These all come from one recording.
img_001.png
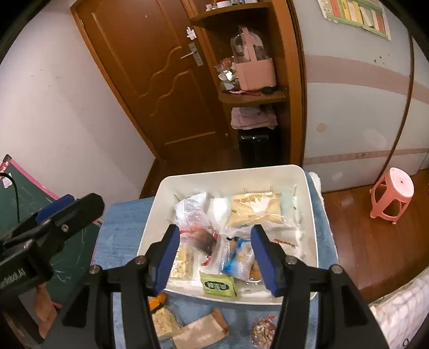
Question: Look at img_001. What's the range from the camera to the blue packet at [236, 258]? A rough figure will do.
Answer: 9 inches

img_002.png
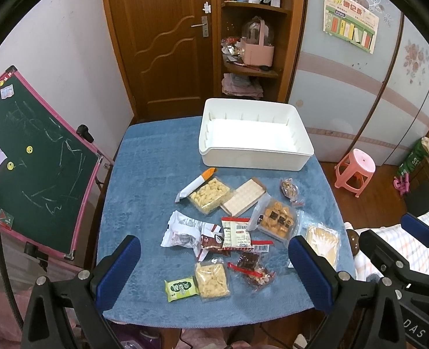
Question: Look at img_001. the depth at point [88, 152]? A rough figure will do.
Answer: 35 inches

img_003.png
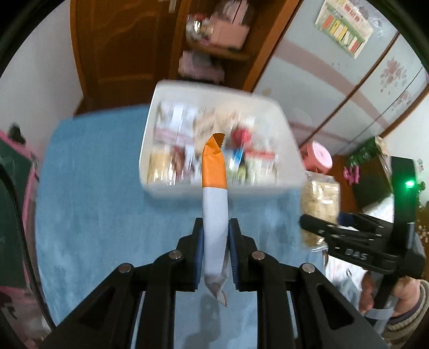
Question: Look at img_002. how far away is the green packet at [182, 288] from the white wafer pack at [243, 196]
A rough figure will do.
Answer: 11 inches

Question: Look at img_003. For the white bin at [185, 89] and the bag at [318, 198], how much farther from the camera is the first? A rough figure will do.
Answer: 6 inches

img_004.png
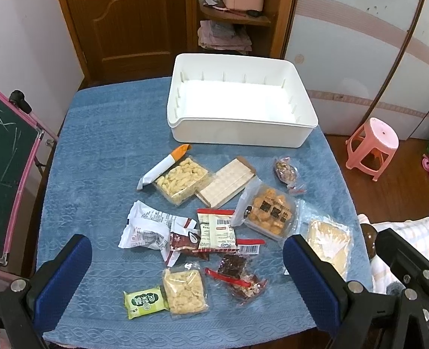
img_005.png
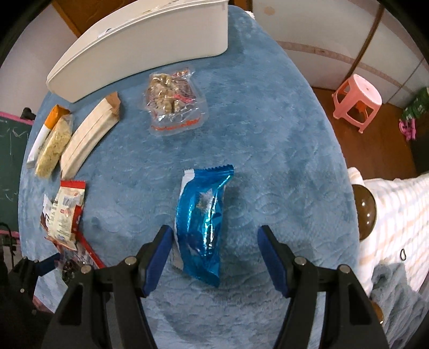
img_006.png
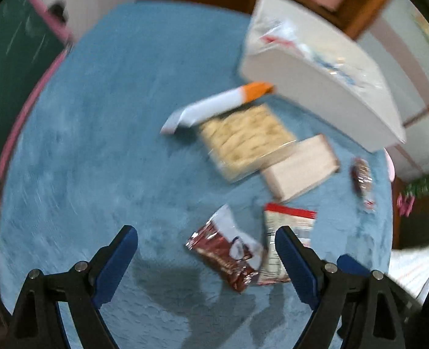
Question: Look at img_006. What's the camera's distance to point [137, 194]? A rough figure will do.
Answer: 8 inches

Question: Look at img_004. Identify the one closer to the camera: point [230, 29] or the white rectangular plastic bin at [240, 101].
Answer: The white rectangular plastic bin at [240, 101]

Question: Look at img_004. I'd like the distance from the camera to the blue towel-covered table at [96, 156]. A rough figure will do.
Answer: 21 inches

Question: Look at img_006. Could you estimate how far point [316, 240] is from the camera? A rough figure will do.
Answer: 9 inches

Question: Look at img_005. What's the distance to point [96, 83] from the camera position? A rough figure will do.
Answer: 6 inches

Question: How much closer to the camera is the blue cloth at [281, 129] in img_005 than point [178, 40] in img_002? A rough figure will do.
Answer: 41 inches

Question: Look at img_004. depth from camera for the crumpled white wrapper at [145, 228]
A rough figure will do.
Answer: 14 inches

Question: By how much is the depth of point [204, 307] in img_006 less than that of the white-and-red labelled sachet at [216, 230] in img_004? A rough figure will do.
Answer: 9 inches

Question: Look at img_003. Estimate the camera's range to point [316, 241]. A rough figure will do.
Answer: 6 inches

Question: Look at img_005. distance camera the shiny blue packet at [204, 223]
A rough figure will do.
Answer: 4 inches

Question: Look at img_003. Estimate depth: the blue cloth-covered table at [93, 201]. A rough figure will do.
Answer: 9 inches

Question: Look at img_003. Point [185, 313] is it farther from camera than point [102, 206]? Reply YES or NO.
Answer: NO

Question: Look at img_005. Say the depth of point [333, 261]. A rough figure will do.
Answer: 4 inches

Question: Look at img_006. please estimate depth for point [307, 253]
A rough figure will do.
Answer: 3 inches

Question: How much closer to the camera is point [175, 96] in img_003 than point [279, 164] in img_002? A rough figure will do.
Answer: 8 inches

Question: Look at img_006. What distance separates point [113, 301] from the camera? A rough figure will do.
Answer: 6 inches

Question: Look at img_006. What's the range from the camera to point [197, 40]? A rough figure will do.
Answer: 11 inches

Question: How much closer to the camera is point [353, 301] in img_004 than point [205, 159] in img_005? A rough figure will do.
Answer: 3 inches

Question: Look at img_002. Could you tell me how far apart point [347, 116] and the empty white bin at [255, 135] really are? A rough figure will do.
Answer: 38 inches

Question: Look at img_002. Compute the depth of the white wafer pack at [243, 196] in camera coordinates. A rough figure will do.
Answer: 19 inches

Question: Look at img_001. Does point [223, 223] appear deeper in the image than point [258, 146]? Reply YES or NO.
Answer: NO

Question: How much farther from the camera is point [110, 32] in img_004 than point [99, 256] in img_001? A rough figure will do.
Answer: 38 inches

